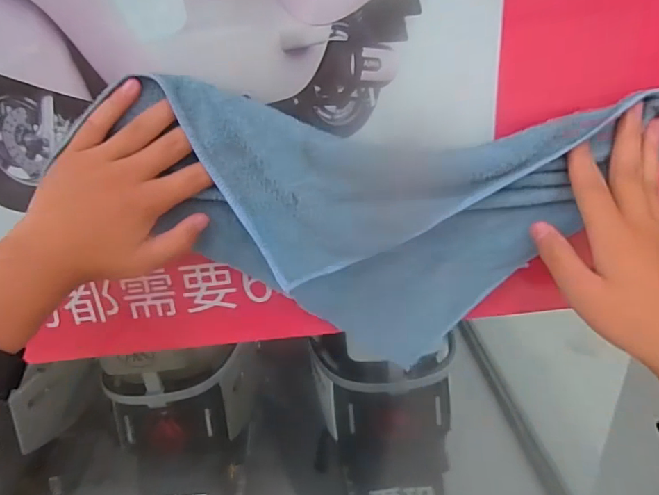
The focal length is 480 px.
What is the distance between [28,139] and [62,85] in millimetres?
53

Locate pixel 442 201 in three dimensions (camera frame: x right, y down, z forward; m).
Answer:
(0.082, -0.034, 0.355)

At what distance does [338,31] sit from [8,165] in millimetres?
280

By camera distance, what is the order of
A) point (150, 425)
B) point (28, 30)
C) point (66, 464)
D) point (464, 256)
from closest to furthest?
point (28, 30), point (464, 256), point (150, 425), point (66, 464)

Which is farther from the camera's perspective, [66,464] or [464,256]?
[66,464]

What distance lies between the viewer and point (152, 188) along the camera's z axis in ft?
1.07

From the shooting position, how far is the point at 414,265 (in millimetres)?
421

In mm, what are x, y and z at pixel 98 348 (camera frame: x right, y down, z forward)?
(-227, 100, 450)

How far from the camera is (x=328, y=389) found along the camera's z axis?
1227mm

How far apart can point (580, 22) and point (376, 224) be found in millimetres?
283

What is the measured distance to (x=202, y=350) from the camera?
3.878ft

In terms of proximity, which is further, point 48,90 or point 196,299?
point 196,299

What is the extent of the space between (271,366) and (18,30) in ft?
4.54

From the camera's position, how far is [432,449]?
1.27 metres

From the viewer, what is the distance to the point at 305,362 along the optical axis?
5.368ft

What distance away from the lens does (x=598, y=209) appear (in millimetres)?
356

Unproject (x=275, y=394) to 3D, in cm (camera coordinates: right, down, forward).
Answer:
(-18.4, 49.6, 159.7)

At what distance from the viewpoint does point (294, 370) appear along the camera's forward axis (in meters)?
1.62

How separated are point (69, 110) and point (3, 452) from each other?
4.598ft

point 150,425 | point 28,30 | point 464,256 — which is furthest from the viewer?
point 150,425

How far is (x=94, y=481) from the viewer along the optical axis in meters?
1.68

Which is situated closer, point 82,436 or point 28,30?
point 28,30

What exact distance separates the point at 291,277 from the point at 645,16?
372mm
